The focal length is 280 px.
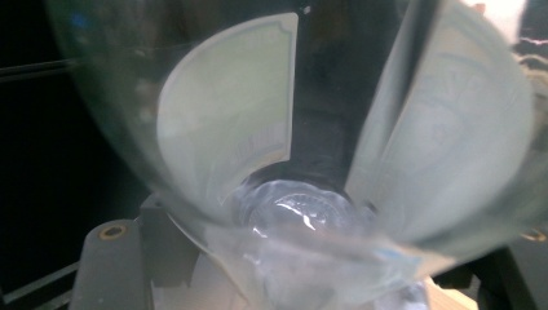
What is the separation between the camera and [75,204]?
39.54 inches

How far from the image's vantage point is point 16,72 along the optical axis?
2.726ft

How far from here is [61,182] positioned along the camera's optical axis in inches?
38.17

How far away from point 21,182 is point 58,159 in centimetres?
12.3

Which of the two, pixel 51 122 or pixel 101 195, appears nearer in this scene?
pixel 51 122

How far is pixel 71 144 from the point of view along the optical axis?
3.159 ft

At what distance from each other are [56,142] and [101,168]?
16.3 centimetres

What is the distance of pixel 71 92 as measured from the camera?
0.920 m

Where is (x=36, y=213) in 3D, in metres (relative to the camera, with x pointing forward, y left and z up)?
(0.945, 0.802, -0.201)

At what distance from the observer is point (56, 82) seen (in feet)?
2.912

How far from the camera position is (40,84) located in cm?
86.7

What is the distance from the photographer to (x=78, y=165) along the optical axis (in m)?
0.988

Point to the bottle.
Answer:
(226, 141)

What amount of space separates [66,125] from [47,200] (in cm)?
26.8

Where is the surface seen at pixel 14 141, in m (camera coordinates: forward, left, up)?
(0.869, 0.805, 0.041)

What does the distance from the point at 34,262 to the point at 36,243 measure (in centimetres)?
6.8
